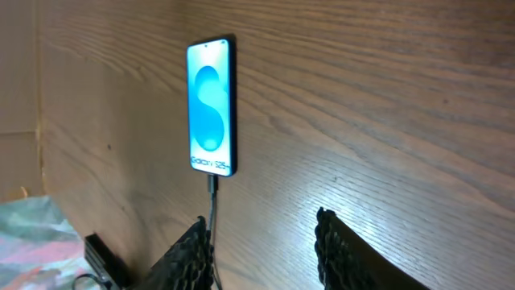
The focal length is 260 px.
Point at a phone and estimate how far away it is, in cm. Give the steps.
Pixel: (210, 53)
Endpoints: (210, 40), (212, 173)
Apparent size = sqrt((212 - 210)**2 + (173 - 40)**2) = 133 px
Actual size ~ 15.7 cm
Depth = focal length * actual size / apparent size = 260 * 15.7 / 133 = 30.7 cm
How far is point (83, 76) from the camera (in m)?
0.538
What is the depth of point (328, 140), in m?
0.237
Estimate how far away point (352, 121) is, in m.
0.222
